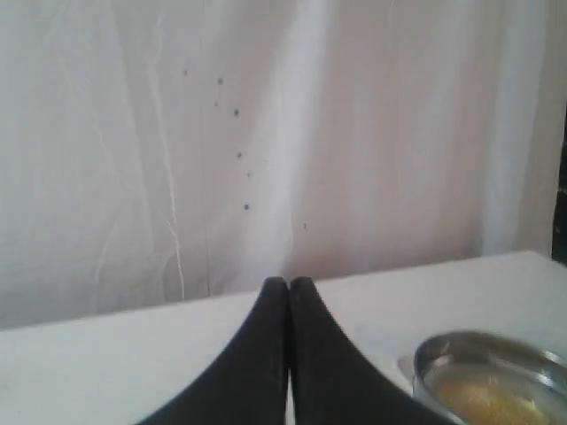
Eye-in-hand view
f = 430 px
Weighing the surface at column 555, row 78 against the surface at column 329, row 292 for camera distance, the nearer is the surface at column 329, row 292.
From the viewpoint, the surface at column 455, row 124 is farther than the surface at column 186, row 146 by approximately 129 mm.
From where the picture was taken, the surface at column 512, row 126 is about 916 mm away.
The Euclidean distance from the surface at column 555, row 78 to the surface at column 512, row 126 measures 128 mm.
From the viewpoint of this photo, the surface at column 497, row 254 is 1017 mm away.
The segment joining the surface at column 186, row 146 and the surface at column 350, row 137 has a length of 302 mm.
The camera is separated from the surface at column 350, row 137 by 819 mm.
